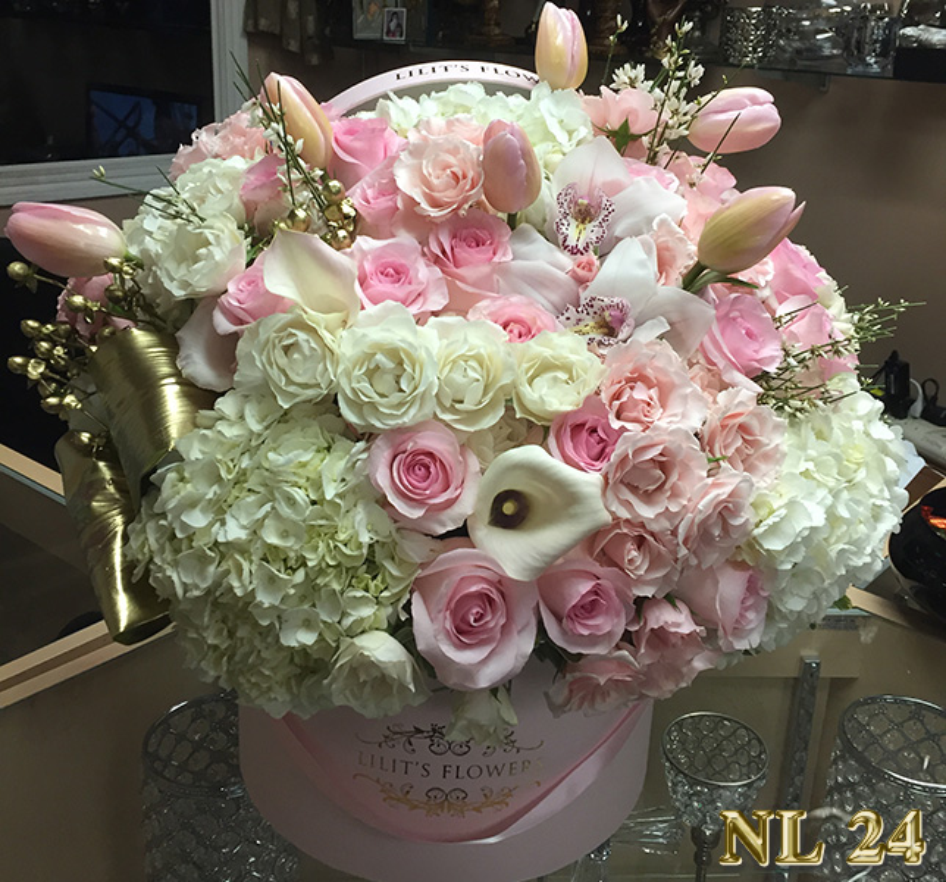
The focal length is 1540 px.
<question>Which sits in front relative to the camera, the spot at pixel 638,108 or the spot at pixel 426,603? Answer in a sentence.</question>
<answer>Comparing the spot at pixel 638,108 with the spot at pixel 426,603, the nearer to the camera is the spot at pixel 426,603.</answer>
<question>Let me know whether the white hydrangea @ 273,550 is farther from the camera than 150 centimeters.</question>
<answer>nope</answer>
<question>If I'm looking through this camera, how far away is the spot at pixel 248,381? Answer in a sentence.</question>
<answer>The depth at the spot at pixel 248,381 is 81.5 centimeters.</answer>
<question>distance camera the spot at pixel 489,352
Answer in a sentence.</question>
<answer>The spot at pixel 489,352 lies at roughly 79.4 centimeters from the camera.</answer>
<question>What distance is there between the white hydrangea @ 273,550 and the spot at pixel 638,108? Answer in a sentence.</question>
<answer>The 3D distance between the white hydrangea @ 273,550 and the spot at pixel 638,108 comes to 36.6 centimeters.</answer>
